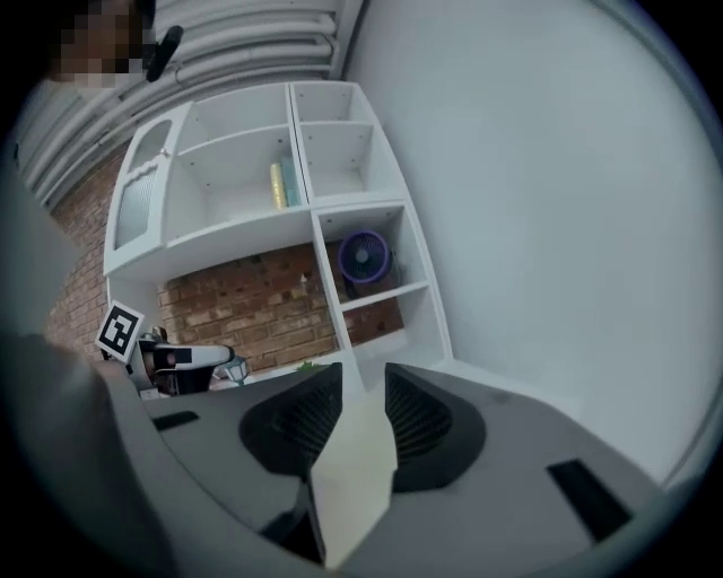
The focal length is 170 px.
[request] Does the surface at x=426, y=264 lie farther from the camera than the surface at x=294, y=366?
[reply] no
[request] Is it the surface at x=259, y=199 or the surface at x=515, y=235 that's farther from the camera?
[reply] The surface at x=259, y=199 is the farther one.
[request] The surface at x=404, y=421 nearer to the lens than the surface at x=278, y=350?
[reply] yes
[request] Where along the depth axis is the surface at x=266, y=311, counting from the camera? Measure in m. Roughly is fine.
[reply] Maybe 0.63 metres.
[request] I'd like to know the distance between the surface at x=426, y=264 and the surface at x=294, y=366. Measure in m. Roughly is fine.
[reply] approx 0.58 metres
